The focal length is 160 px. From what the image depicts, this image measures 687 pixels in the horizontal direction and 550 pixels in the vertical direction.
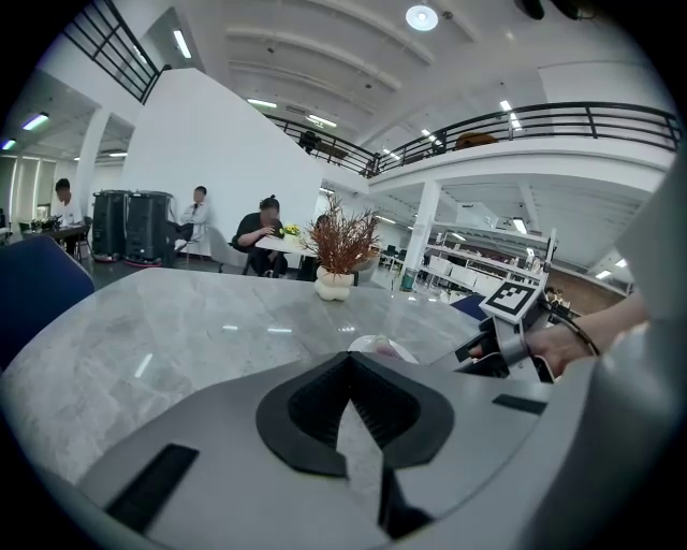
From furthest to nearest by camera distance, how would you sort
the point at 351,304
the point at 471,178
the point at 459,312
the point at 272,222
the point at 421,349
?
the point at 471,178
the point at 272,222
the point at 459,312
the point at 351,304
the point at 421,349

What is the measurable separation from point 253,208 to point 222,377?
3.02 meters

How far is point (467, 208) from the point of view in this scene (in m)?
2.09

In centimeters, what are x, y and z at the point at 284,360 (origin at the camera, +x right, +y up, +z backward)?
(-9.2, -12.9, -21.8)

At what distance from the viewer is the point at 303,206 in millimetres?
2923

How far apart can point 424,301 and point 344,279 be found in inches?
18.54

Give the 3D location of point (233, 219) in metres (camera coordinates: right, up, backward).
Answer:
(-1.915, 0.934, -2.357)

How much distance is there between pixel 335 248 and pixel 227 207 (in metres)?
2.90

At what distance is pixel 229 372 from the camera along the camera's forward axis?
6.49 inches

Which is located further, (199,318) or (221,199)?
(221,199)

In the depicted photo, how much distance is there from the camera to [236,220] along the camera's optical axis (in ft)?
7.83

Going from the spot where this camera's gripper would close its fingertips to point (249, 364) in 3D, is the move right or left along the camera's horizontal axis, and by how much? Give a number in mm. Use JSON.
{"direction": "left", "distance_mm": 142}

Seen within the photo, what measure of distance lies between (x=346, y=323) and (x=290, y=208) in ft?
9.71

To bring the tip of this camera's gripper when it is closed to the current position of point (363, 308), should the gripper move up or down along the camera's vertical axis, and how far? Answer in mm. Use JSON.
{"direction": "down", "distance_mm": 48}

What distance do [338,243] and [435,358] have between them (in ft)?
1.15

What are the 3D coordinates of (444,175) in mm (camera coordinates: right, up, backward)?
(1774, 1784, -2393)

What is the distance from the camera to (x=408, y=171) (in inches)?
120.89

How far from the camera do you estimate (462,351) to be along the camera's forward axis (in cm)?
17.4

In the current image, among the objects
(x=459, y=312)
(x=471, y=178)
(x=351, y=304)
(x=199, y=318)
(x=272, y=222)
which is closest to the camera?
(x=199, y=318)

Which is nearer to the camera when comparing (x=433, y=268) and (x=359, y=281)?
(x=359, y=281)

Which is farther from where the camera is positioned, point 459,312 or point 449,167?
point 449,167

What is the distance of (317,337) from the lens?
29.2 cm

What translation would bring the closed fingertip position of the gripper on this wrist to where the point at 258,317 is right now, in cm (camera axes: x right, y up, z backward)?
(-18.6, -3.3, -18.9)

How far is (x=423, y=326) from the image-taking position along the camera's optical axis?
45.2cm

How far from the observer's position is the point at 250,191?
2.37 meters

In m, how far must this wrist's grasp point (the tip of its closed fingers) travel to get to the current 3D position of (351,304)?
0.38

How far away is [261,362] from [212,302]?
20.4cm
